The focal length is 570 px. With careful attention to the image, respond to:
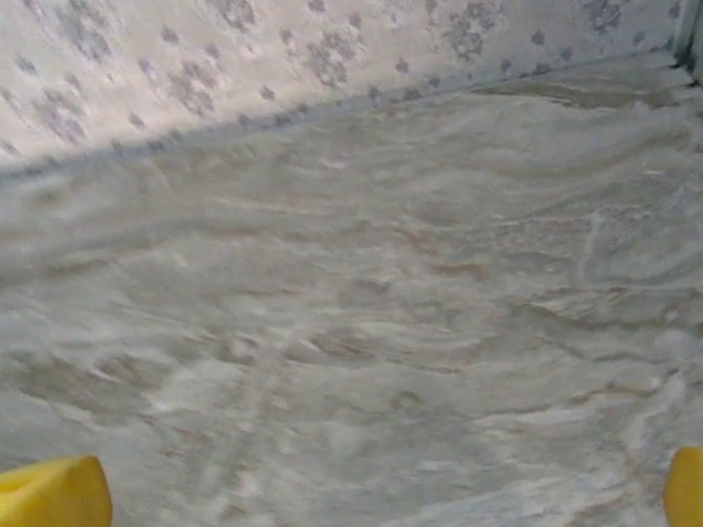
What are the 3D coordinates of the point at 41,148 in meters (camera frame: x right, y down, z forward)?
(-0.266, -0.099, 0.502)

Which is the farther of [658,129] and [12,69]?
[12,69]

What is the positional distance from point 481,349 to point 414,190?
136 mm

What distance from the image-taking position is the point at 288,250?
380 mm

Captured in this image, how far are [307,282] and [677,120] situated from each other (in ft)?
0.939

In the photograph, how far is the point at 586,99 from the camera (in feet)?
1.398

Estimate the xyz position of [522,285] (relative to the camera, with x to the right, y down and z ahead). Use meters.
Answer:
(0.099, 0.013, 0.326)

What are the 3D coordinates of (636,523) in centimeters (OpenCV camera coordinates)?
(12.1, 11.1, 23.4)

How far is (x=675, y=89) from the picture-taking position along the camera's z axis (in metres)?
0.428

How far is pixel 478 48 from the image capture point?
1.515 ft

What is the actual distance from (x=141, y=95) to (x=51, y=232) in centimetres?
13.0

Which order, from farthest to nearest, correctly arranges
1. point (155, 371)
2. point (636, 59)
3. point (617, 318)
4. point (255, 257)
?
point (636, 59), point (255, 257), point (155, 371), point (617, 318)

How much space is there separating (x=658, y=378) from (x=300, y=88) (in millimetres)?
347

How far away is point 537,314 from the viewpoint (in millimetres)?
311

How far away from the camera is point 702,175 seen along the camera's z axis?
0.355 m

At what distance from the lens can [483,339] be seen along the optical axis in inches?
12.10

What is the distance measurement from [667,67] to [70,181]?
50.1cm

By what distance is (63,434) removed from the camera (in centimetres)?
32.0

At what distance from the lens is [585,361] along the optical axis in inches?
11.30

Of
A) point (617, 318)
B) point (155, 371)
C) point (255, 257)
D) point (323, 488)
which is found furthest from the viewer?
point (255, 257)

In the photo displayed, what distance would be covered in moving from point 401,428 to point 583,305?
0.122 metres

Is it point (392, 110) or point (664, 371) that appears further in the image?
point (392, 110)

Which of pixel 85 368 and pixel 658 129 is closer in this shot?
pixel 85 368
